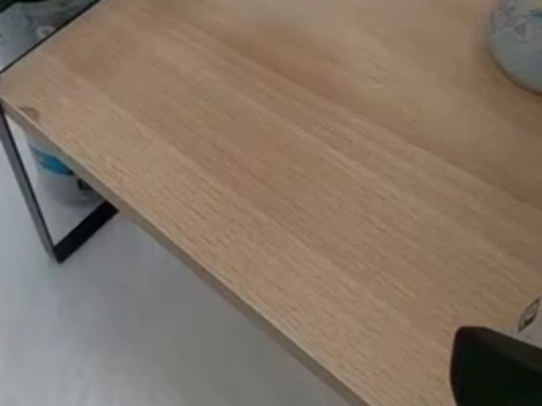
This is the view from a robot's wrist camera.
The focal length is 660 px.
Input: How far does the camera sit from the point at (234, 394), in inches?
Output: Around 13.6 inches
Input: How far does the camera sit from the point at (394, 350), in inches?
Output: Around 8.2 inches
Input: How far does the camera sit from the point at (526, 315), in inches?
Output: Around 8.2 inches
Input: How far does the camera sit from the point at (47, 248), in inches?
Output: Around 14.2 inches
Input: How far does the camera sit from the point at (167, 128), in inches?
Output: Around 9.6 inches
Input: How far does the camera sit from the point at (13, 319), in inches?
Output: Around 13.8 inches
